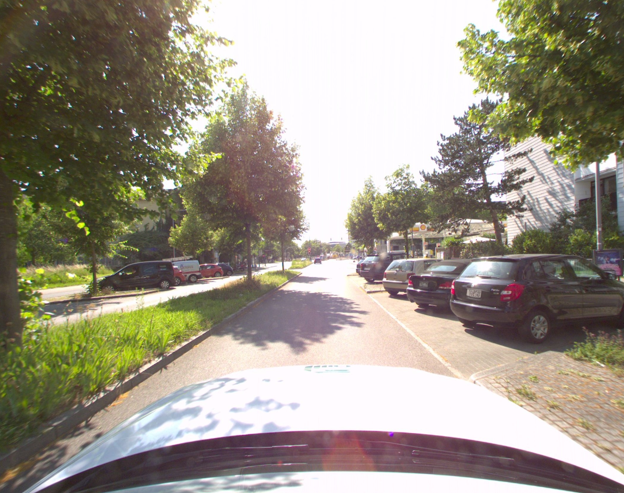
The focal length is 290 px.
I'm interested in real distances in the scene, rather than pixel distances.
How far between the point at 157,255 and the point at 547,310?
1848 inches

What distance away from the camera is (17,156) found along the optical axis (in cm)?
303

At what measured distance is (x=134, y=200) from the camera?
4.95 meters

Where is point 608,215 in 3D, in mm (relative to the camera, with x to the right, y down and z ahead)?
(17360, -1812, 16141)

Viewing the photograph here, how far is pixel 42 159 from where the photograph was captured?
3125 millimetres

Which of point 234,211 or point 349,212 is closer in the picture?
point 234,211

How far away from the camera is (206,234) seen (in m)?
25.4

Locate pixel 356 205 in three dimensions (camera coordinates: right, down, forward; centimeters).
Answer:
(395, -353, 2501)

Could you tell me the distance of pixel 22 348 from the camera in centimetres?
327

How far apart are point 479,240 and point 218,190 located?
22.5 m

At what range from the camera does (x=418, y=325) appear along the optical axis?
6.17m

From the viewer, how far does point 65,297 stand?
1608cm

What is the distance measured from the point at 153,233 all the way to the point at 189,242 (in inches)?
980

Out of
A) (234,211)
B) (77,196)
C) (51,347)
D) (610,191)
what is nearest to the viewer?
(51,347)

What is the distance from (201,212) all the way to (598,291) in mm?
13644

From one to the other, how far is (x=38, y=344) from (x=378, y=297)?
30.0 ft

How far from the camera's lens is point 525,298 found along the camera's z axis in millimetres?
4695

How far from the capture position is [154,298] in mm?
13527

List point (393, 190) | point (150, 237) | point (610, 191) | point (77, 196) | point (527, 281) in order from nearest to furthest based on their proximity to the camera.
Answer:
point (77, 196) → point (527, 281) → point (393, 190) → point (610, 191) → point (150, 237)

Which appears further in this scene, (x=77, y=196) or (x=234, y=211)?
(x=234, y=211)

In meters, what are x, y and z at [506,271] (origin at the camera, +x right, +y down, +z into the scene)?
(3.57, 0.45, 5.12)

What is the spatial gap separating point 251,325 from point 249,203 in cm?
680

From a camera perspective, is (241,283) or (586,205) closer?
(241,283)
